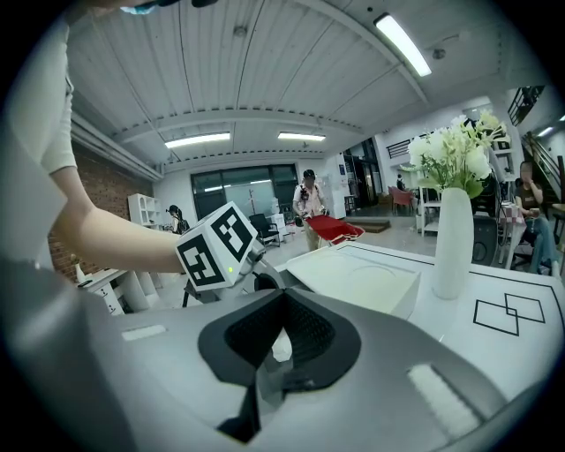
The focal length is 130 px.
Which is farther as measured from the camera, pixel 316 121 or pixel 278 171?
pixel 278 171

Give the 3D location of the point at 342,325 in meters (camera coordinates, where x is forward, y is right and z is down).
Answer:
(0.054, 0.029, 0.051)

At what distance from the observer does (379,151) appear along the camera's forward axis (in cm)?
373.5

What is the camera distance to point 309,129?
2.767 meters

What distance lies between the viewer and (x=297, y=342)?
0.079 meters

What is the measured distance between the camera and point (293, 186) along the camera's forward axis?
4.360 m

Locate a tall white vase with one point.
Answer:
(455,243)

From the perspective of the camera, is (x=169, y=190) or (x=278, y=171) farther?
(x=278, y=171)

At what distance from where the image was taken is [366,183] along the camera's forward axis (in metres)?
4.195

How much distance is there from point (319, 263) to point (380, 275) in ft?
0.442

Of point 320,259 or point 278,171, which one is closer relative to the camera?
point 320,259

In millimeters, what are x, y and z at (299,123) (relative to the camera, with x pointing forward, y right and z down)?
(2265, 289, -2012)

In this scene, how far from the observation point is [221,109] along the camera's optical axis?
1.701 metres

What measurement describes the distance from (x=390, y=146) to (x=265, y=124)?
422.1 centimetres

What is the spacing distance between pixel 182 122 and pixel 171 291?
9.233 ft

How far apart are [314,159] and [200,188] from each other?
372.2 centimetres

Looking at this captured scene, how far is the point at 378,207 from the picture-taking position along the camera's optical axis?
4102mm

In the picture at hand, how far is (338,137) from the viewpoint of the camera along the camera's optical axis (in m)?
3.178
